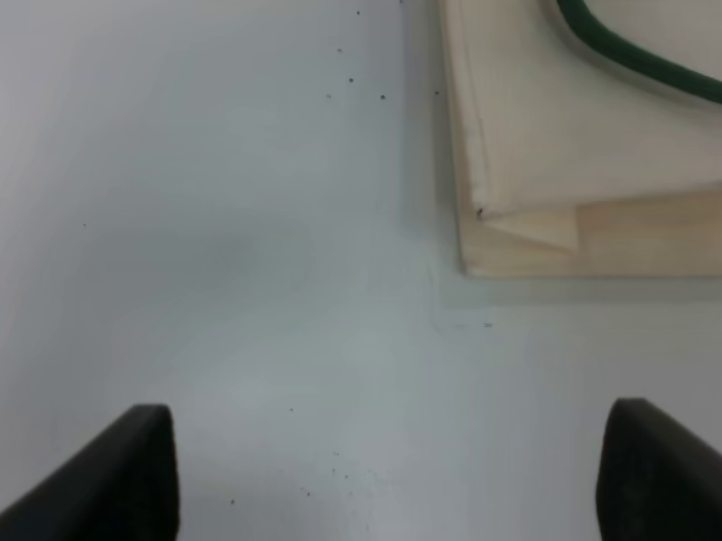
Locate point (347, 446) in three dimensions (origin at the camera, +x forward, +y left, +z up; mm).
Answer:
(363, 6, -81)

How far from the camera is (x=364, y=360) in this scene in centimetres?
38.5

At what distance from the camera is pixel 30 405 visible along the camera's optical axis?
372 mm

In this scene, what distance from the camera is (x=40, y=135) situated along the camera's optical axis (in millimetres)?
451

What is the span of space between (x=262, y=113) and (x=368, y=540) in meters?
0.25

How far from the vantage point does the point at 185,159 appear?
1.457 ft

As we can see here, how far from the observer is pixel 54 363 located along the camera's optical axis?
0.39m

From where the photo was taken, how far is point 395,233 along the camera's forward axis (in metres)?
0.42

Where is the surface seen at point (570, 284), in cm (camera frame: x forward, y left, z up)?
(40.9, -10.9, -0.7)

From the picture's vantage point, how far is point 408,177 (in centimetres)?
43.8

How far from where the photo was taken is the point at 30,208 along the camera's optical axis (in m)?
0.42

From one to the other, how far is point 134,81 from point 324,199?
5.76 inches

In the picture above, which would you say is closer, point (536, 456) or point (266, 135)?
point (536, 456)

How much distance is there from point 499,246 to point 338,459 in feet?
0.43

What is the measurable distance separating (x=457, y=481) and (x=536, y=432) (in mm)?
45

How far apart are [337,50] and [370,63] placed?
0.02 meters

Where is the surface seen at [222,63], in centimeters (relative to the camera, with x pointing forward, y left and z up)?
(48.4, 8.6, 12.8)

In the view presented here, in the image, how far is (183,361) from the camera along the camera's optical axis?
38.6 centimetres

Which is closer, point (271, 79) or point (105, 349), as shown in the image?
point (105, 349)

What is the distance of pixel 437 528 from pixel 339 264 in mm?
140
